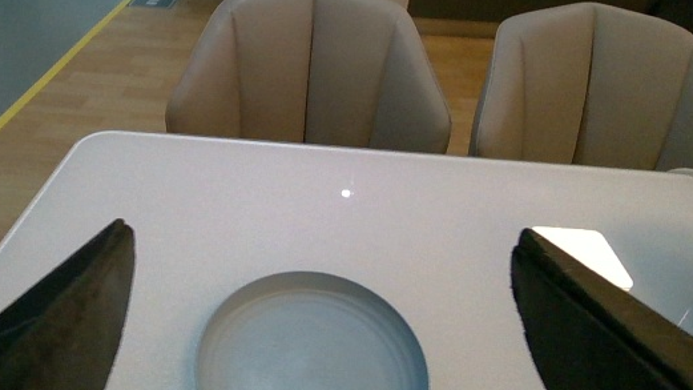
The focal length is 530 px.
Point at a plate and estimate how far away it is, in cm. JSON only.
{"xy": [311, 361], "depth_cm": 47.6}
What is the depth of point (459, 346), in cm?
49.4
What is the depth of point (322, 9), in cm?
89.8
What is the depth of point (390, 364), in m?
0.473
